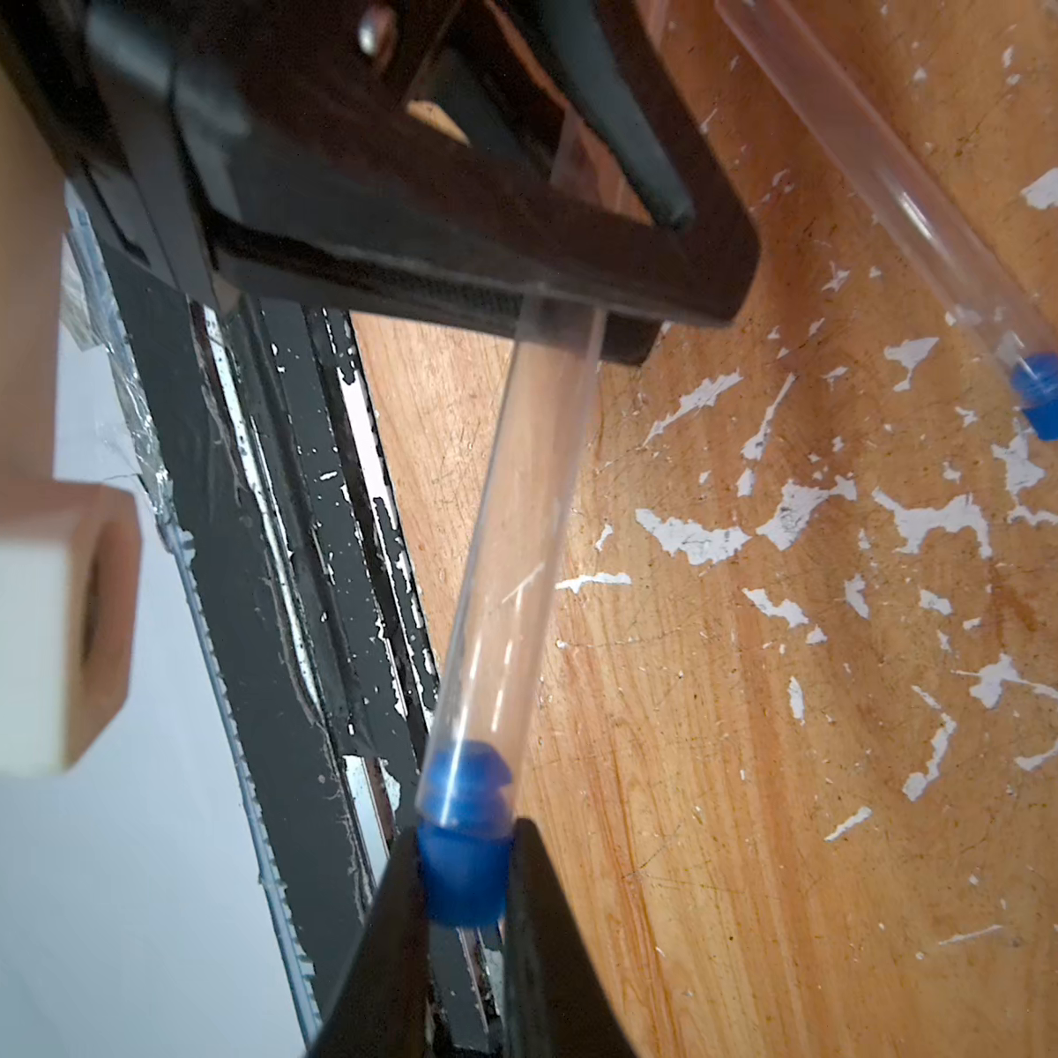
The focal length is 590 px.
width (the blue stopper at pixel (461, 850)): 1.4 cm
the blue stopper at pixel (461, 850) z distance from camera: 8.4 cm
